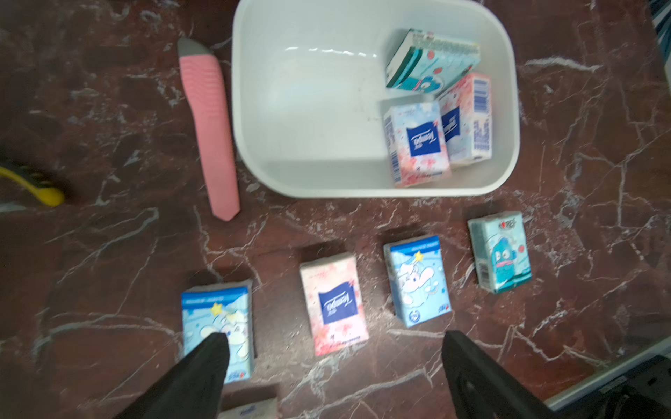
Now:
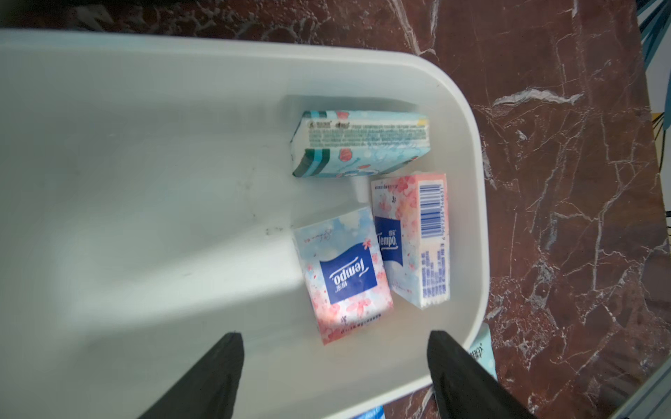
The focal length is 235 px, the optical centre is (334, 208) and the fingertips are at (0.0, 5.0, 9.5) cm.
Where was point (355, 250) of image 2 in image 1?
[428, 125]
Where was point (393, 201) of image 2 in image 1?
[454, 97]
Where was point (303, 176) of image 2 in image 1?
[394, 85]
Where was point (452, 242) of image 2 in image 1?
[493, 126]
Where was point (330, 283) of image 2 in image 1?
[411, 143]
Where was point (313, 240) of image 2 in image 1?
[403, 114]
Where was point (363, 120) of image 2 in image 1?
[441, 37]
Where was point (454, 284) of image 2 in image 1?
[494, 150]
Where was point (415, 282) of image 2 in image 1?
[468, 141]
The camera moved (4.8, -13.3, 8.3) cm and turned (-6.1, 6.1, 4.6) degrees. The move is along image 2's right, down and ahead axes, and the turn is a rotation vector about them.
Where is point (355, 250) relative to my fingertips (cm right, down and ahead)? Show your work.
In image 1: (428, 125)
Lens distortion: small
Corrected for the turn = (428, 125) rotated by (6.1, -6.1, -4.6) degrees = (396, 93)
Parallax in y = 93 − 250 = -157 px
Pixels from centre = 93 − 208 = -115 px
Depth = (focal length × move down − pixels from centre × move ahead) / parallax = (235 × (-13.3) − (-115) × 8.3) / (-157) = (-3125.5 − (-954.5)) / (-157) = -2171 / (-157) = 13.8 cm
Right of the camera ≈ 1.3 cm
Down from the camera ≈ 2.3 cm
From the fingertips = (right, down, depth) − fingertips = (1.3, 2.3, 13.8) − (0.0, 5.0, 9.5) = (1.3, -2.7, 4.3) cm
Would closing now pinch that exact spot? no
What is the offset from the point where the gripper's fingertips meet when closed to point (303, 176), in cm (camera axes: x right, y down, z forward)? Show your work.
In image 1: (394, 85)
Lens distortion: small, but non-square pixels can throw off triangulation
Estimated depth ≈ 15.2 cm
Right of the camera = (x − centre x) × depth / focal length = (303 − 334) × 15.2 / 235 = -2.0 cm
Down from the camera = (y − centre y) × depth / focal length = (176 − 208) × 15.2 / 235 = -2.1 cm
From the fingertips = (right, down, depth) − fingertips = (-2.0, -2.1, 15.2) − (0.0, 5.0, 9.5) = (-2.0, -7.1, 5.7) cm
Would closing now pinch that exact spot? no
